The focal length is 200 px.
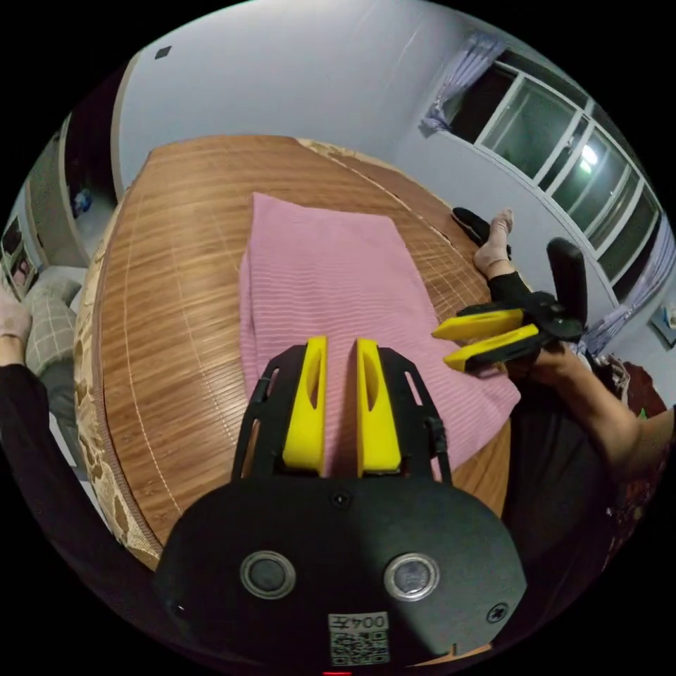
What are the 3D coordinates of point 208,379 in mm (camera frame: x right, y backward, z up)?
(-113, -149, -31)

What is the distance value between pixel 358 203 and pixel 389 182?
0.529 m

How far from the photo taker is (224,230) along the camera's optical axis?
24.3cm

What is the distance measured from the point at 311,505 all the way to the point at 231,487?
26 mm

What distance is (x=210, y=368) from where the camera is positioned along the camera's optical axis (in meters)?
0.155

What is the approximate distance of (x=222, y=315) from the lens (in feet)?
0.600

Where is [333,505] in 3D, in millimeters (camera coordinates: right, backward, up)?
(-2, -44, -45)

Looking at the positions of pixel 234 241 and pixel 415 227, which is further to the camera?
pixel 415 227

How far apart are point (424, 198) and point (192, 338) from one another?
115.8cm

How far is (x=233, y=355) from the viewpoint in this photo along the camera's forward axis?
168 millimetres

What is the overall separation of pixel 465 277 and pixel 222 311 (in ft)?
1.813

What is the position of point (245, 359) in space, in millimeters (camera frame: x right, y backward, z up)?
(-84, -166, -14)

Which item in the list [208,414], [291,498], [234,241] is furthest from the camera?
[234,241]

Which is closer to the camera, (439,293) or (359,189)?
(439,293)

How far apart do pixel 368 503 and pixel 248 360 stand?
152 mm

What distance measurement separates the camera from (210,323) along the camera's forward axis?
0.174 m

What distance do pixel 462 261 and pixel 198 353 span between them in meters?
0.670

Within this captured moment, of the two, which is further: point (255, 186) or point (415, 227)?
point (415, 227)

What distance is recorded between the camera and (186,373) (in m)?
0.143

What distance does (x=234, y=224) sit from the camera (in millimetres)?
255

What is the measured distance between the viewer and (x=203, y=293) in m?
0.185

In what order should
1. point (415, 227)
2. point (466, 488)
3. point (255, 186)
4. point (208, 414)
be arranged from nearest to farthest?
point (208, 414) < point (466, 488) < point (255, 186) < point (415, 227)

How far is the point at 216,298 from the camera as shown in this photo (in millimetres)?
189
